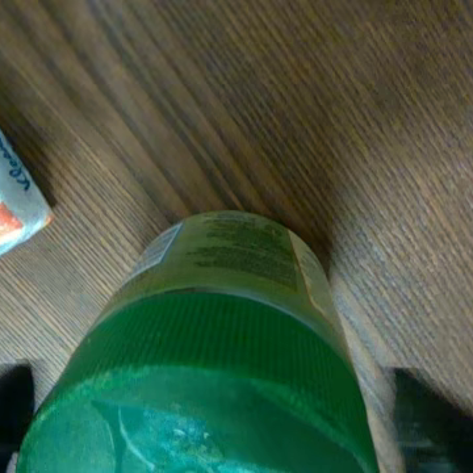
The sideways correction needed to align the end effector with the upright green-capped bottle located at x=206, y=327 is 0.1 cm to the right.
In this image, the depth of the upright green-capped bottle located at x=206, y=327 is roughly 7.4 cm.
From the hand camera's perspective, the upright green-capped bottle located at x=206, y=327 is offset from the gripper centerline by 2.6 cm up.
